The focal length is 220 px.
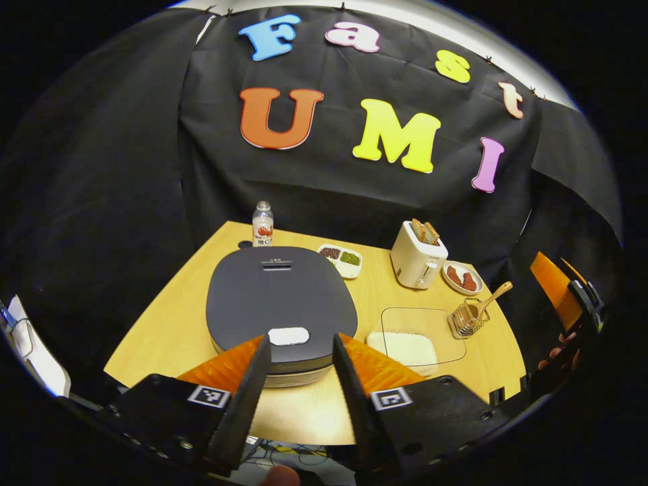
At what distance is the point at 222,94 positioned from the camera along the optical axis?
0.58 metres

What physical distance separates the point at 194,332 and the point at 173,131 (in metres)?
0.82

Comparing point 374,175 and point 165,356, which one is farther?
point 374,175

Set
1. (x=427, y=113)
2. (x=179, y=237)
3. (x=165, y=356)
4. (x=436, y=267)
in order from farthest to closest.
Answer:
(x=179, y=237) > (x=427, y=113) > (x=436, y=267) > (x=165, y=356)

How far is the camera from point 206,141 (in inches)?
26.81

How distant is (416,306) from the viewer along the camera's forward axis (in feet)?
1.83

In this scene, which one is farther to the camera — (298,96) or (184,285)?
(298,96)

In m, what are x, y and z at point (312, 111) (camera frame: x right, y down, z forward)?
(-0.036, -0.562, 0.673)

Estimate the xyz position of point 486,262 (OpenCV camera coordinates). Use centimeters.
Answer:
(90.4, 11.9, 94.6)

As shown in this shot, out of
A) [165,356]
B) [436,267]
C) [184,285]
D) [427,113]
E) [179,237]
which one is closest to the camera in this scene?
[165,356]

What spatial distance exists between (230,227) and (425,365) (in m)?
0.81

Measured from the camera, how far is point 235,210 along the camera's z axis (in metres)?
0.89

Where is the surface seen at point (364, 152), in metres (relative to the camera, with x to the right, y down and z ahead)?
(0.159, -0.396, 0.761)

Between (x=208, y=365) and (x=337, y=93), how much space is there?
2.987 ft

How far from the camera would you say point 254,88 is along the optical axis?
1.955 ft

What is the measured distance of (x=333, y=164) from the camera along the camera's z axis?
78.6 cm

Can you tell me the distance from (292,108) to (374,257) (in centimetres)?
70.7

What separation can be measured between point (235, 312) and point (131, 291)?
77.3cm

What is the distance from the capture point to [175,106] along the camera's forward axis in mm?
524

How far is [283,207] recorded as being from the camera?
86.1 centimetres

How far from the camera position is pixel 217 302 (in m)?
0.25

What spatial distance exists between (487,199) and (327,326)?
3.242ft
